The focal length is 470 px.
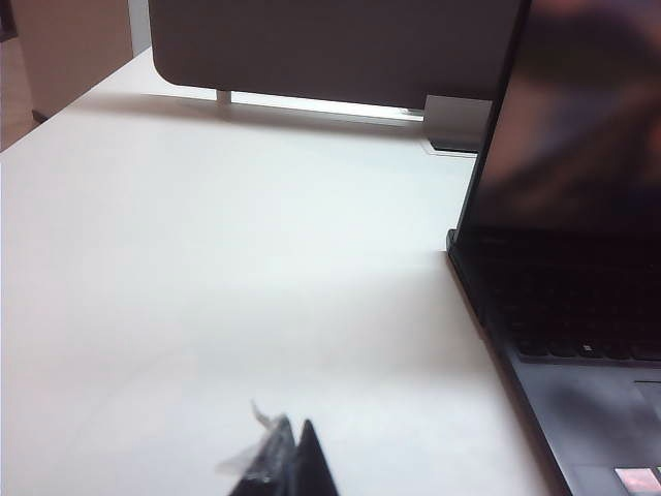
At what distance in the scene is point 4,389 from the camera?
10.28 inches

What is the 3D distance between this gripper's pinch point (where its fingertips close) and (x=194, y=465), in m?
0.170

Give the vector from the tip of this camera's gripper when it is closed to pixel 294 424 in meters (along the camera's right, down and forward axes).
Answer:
(-0.016, 0.060, 0.168)

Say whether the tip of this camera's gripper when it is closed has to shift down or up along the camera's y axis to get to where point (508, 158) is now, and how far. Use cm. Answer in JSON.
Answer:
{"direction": "up", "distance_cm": 10.9}

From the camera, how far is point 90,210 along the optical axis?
1.413 ft

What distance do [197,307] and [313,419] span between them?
123mm

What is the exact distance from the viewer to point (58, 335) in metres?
0.299

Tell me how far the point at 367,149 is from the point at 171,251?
345mm

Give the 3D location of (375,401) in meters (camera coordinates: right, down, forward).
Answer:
(0.022, 0.092, 0.283)

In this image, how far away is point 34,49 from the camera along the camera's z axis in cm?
197.9

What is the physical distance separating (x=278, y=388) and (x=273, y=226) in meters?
0.192

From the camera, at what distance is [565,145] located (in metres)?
0.367

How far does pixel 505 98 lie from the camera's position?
0.346m

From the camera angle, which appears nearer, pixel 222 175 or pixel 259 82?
pixel 222 175

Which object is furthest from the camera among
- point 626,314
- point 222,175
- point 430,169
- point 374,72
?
point 374,72

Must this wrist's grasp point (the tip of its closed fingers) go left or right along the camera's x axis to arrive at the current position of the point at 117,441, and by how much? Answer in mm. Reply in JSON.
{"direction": "left", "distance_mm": 105}

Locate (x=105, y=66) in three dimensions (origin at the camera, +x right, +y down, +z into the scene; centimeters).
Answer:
(-94.2, -73.7, 190.2)

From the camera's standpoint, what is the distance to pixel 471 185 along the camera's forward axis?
1.261 feet

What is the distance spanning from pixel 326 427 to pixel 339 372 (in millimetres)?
41

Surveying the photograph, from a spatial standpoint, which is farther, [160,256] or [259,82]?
[259,82]

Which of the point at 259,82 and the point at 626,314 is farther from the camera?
the point at 259,82

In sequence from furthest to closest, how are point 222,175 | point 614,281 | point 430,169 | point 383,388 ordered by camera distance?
point 430,169, point 222,175, point 614,281, point 383,388

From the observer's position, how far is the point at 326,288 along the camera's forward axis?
0.371 meters

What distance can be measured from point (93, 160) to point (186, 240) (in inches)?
7.85

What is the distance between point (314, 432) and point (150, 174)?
361 mm

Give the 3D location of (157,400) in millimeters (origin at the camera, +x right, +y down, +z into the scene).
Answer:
(-103, 85, 266)

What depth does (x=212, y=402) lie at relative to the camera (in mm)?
269
